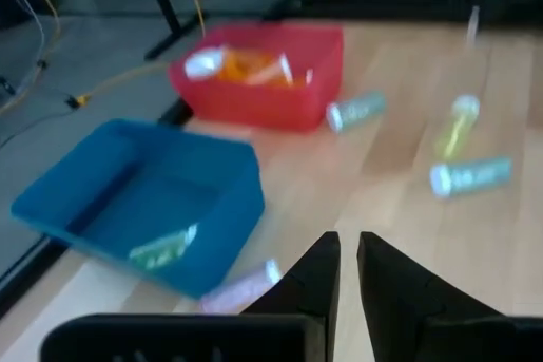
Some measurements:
Looking at this photo, which direction (right or left) should the gripper shift to line up with the white cap at (441, 178)?
Right
The direction from the white cap at (441, 178) to the red bin at (265, 106) in the image: down or up?
Up
To put the white cap at (441, 178) where the blue bin at (152, 190) is, should it go right or left in the photo?
Left
In camera-relative terms, what left/right, up/down and forward/back movement carries the red bin at (265, 106) to the position of the blue bin at (152, 190)?
0.118m left, 0.091m down, 0.010m back
